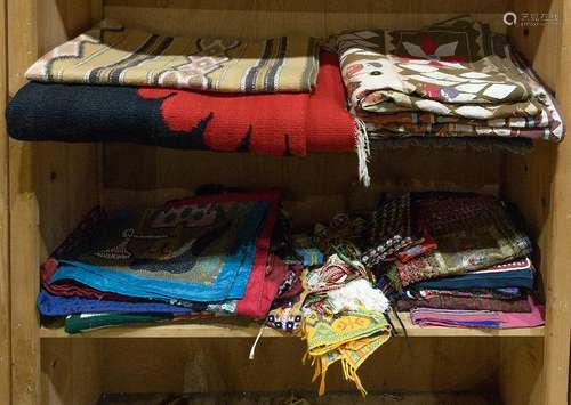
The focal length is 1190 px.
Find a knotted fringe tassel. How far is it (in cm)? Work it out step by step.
Pixel: (362, 152)
Edge pixels: (360, 119), (366, 186)
Span in pixels = √((366 − 360)² + (186 − 119)²) = 67 px
Actual span ≈ 11.4 cm
Depth = focal length × actual span / span in pixels = 1190 × 11.4 / 67 = 202.5 cm
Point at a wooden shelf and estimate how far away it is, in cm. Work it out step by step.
Pixel: (252, 331)
Edge pixels: (40, 331), (544, 331)
Span in pixels = 544 − 40 = 504 px
Actual span ≈ 90.0 cm
Depth = focal length × actual span / span in pixels = 1190 × 90.0 / 504 = 212.5 cm
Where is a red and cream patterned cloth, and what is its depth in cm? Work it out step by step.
Pixel: (443, 84)
Edge pixels: (343, 71), (555, 103)
Span in pixels = √((555 − 343)² + (103 − 71)²) = 214 px
Actual span ≈ 36.7 cm
Depth = focal length × actual span / span in pixels = 1190 × 36.7 / 214 = 204.1 cm
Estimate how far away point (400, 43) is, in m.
2.32
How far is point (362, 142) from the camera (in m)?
2.01
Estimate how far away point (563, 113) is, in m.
2.05
